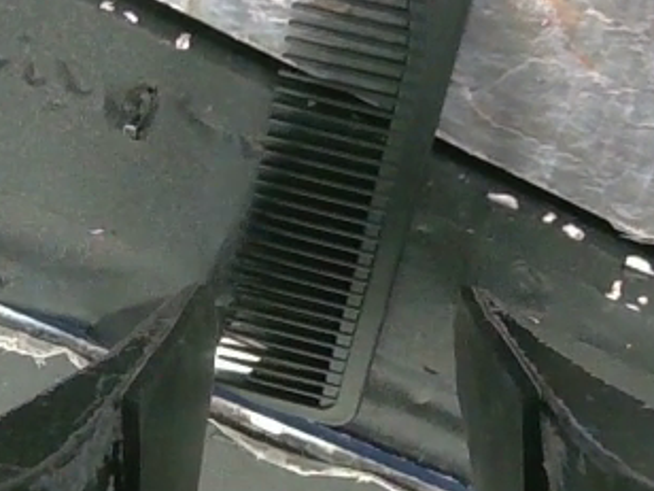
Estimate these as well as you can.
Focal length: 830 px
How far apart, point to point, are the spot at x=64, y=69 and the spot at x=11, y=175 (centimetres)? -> approx. 2.2 centimetres
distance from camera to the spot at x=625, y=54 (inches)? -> approx. 5.4 inches
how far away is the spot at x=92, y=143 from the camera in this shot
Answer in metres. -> approx. 0.146 metres
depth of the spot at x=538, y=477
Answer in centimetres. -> approx. 8.9 centimetres
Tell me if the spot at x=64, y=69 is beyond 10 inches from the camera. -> no
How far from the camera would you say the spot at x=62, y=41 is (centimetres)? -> approx. 13.9 centimetres
